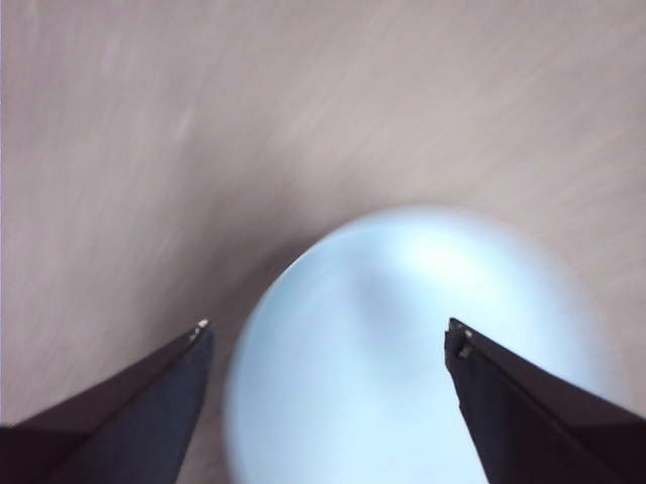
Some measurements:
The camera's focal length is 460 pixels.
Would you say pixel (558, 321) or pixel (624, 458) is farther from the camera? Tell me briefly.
It's pixel (558, 321).
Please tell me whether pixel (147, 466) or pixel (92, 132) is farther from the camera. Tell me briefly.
Pixel (92, 132) is further.
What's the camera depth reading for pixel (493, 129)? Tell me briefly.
The camera is 33.2 cm from pixel (493, 129).
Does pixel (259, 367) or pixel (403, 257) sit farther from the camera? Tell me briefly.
Farther: pixel (403, 257)
